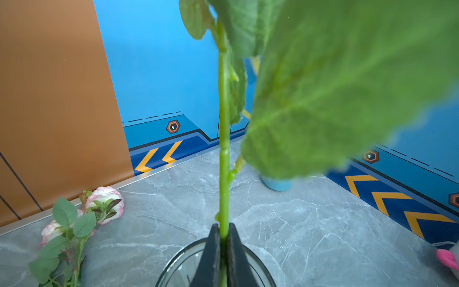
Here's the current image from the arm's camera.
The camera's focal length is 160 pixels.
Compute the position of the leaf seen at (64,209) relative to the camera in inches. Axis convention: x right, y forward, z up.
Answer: [-11.2, 11.3, -4.6]
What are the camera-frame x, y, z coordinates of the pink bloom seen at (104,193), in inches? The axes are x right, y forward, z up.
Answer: [-10.4, 14.0, -4.3]
